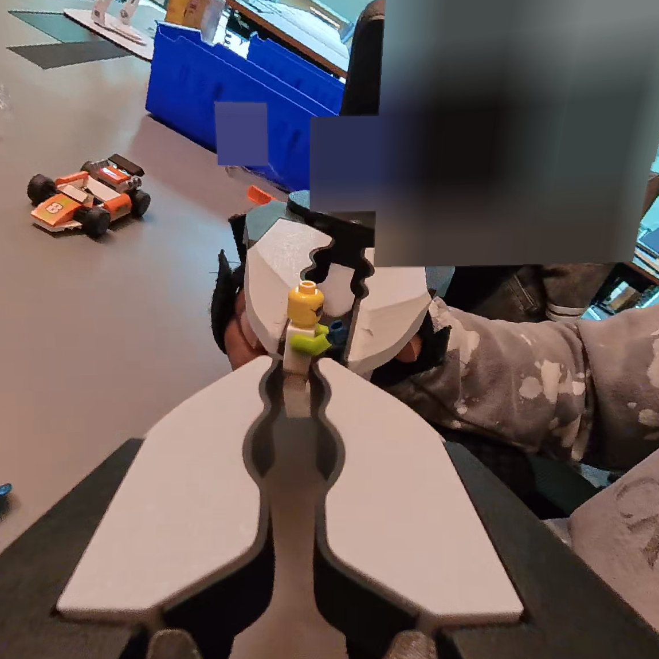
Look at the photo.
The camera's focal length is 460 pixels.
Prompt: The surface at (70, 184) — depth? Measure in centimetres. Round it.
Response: roughly 36cm

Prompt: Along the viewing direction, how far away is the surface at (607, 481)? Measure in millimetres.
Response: roughly 633mm

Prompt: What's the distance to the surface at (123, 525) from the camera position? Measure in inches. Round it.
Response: roughly 3in

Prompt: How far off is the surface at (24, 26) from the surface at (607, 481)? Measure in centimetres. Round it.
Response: roughly 105cm

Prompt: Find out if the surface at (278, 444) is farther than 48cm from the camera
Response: no

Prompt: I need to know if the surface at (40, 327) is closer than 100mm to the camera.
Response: no

